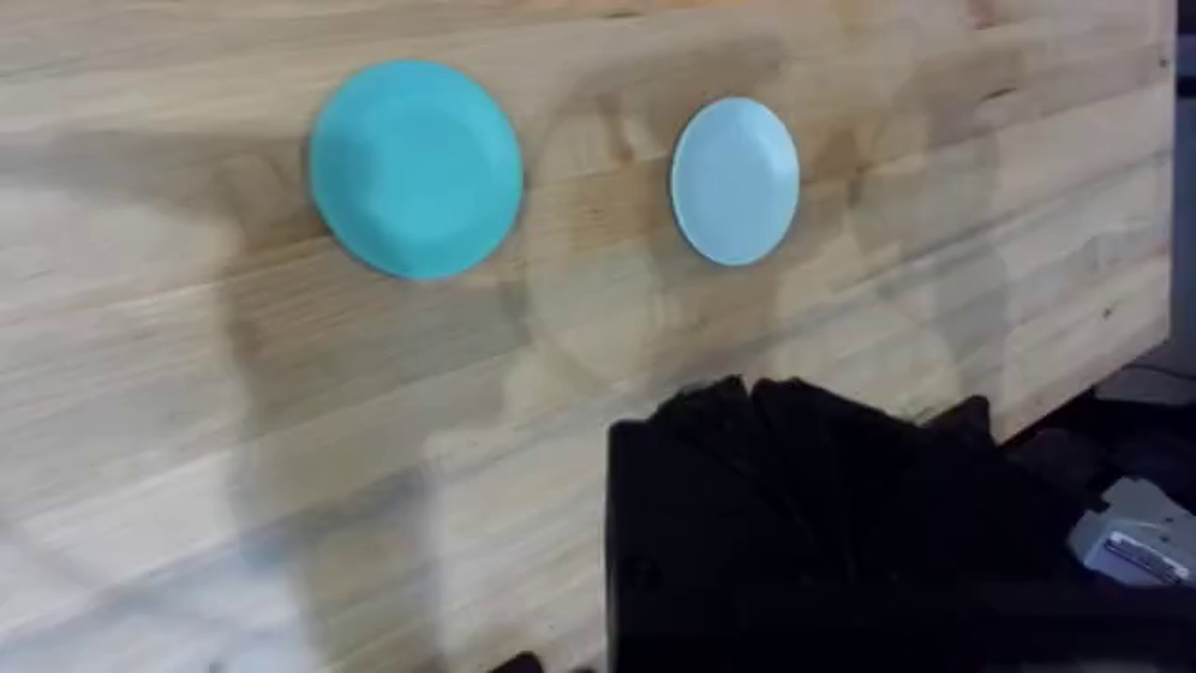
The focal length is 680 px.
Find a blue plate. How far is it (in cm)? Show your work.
Position in the image: (417, 161)
Edge pixels: (416, 62), (416, 277)
Size in pixels = 277 − 62 = 215 px
Physical size ≈ 11.4 cm
Distance from the camera = focal length × physical size ÷ size in pixels = 680 × 11.4 ÷ 215 = 36.1 cm
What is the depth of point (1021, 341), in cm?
69.4
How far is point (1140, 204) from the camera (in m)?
0.778
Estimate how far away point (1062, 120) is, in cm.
67.9
